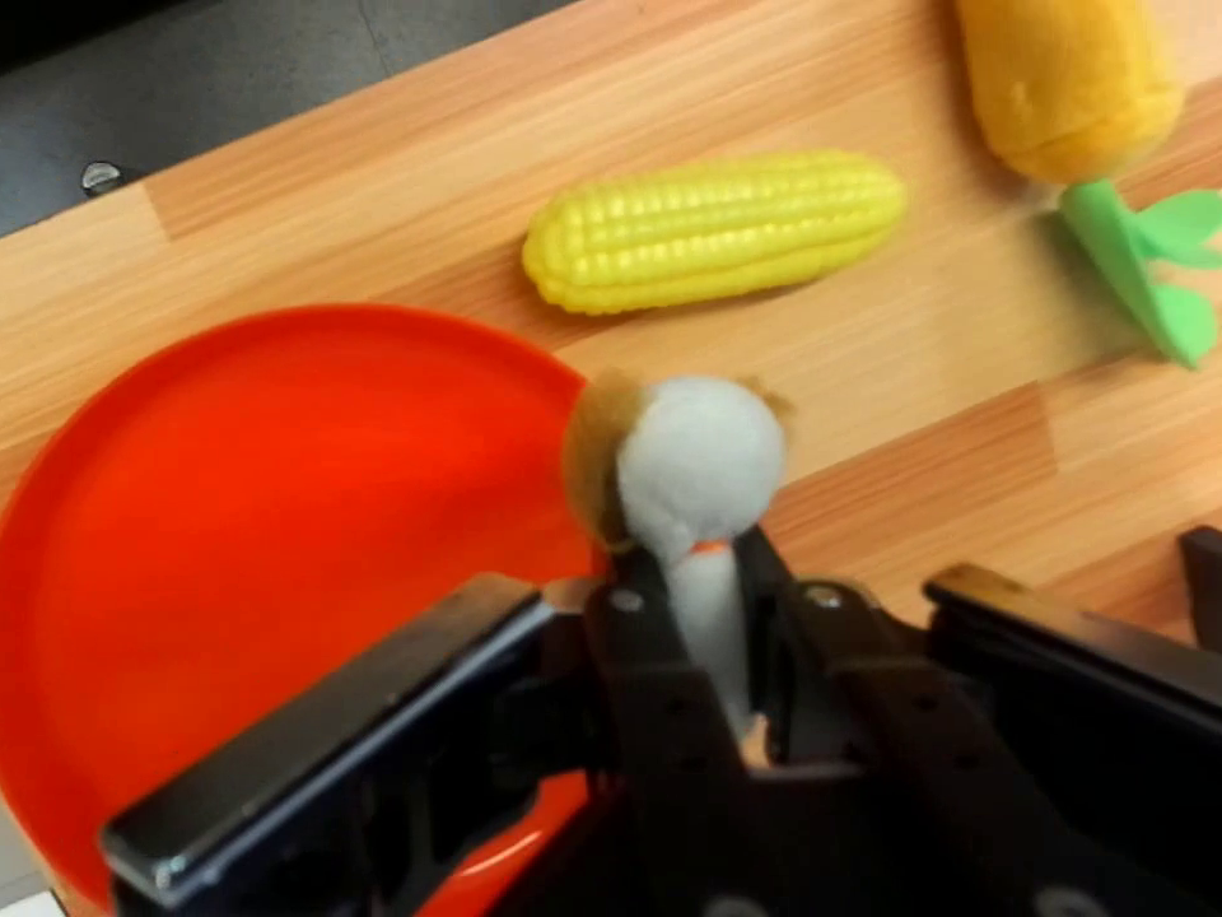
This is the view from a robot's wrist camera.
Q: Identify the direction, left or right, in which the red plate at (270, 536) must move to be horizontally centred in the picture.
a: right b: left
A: a
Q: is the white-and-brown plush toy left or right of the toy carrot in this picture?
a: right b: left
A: b
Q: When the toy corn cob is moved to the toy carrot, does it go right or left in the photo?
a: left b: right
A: b
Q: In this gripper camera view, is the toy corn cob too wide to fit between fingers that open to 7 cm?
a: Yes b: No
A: b
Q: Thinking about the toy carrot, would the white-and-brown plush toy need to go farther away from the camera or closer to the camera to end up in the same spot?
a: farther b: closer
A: a
